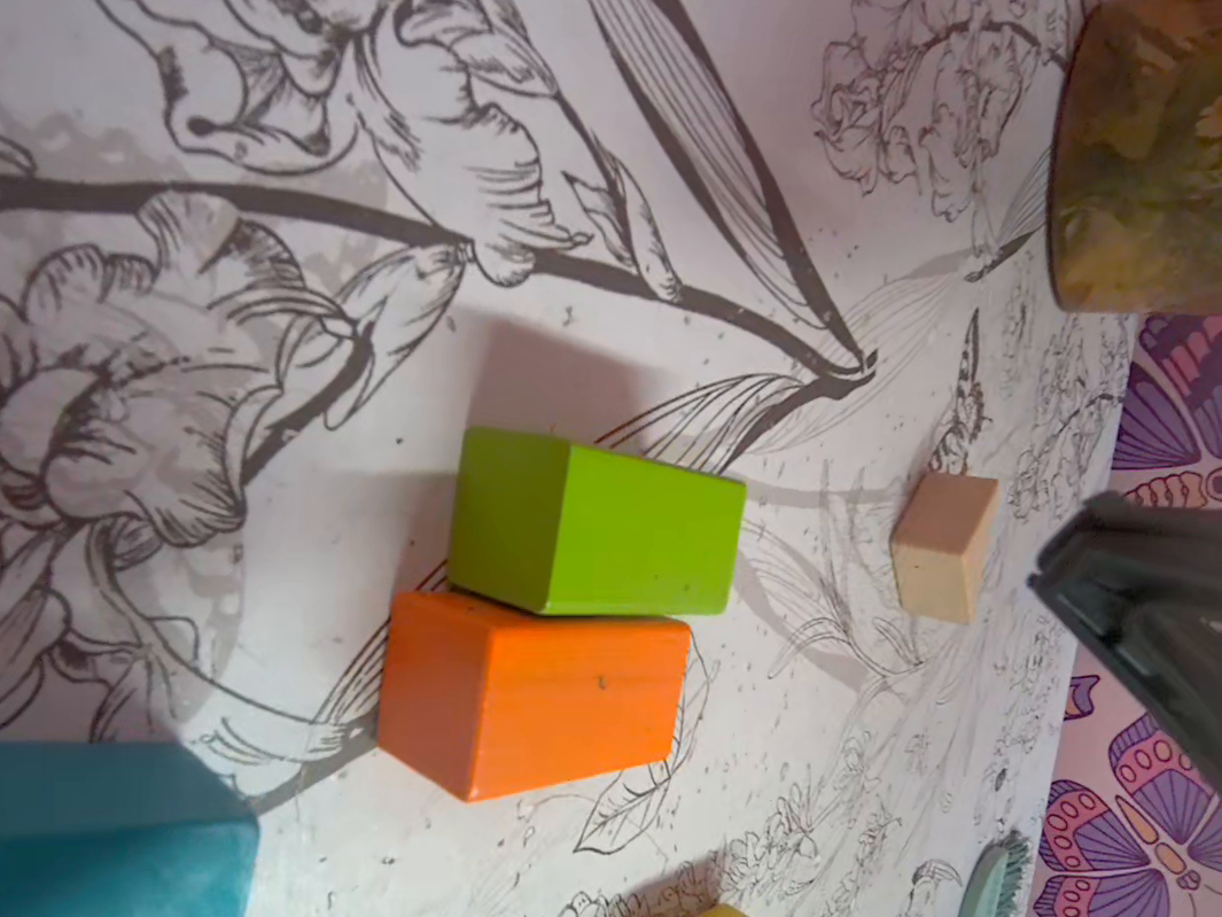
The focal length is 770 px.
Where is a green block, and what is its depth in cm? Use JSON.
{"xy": [589, 529], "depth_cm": 14.2}
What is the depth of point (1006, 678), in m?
0.492
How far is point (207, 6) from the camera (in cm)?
11.1
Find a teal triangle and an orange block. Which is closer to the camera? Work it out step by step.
Teal triangle: pixel (92, 845), depth ≈ 9.0 cm
Orange block: pixel (520, 701), depth ≈ 13.7 cm
Depths: 9.0 < 13.7
Closer to the camera: teal triangle
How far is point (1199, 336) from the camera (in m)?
0.605
